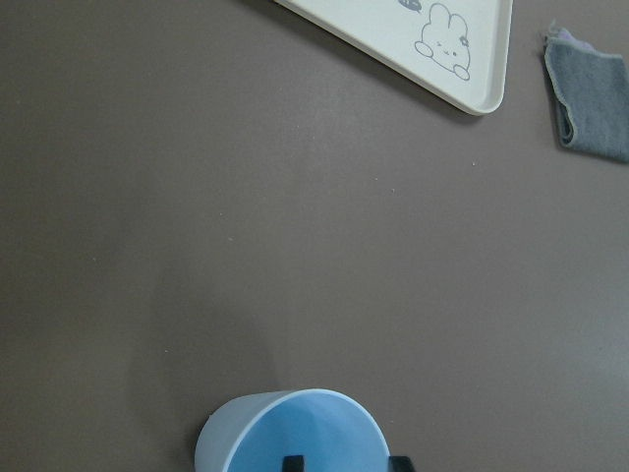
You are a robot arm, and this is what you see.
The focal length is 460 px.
Distance of the surface at (438, 33) from the lens?
1. 75 centimeters 2. 39 centimeters 3. 285 centimeters 4. 147 centimeters
2
how much deeper in the frame is the surface at (597, 340) than the surface at (356, 205)
1. 8 centimeters 2. 13 centimeters 3. 19 centimeters
1
Say the depth of the surface at (407, 339).
1. 17 centimeters 2. 31 centimeters
2
distance camera the surface at (611, 319)
1. 41 centimeters 2. 82 centimeters 3. 164 centimeters 4. 325 centimeters
1
how about the surface at (94, 100), is it farther than 50 centimeters from the camera
1. Yes 2. No
2
Say how far the surface at (407, 339) is from the surface at (91, 55).
1. 14 centimeters 2. 26 centimeters 3. 8 centimeters
2
Tell me the distance from the viewpoint to the surface at (91, 55).
1. 44 centimeters 2. 26 centimeters 3. 74 centimeters 4. 127 centimeters
2
Distance, the surface at (94, 100) to the surface at (438, 33)?
1. 28 centimeters 2. 50 centimeters
1
